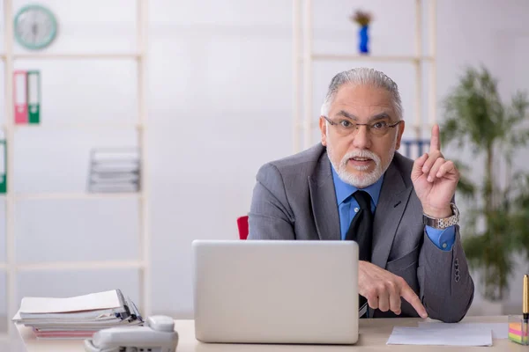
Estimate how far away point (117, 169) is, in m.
4.629
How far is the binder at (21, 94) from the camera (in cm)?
454.3
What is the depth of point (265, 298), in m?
1.670
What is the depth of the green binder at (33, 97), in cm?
454.7
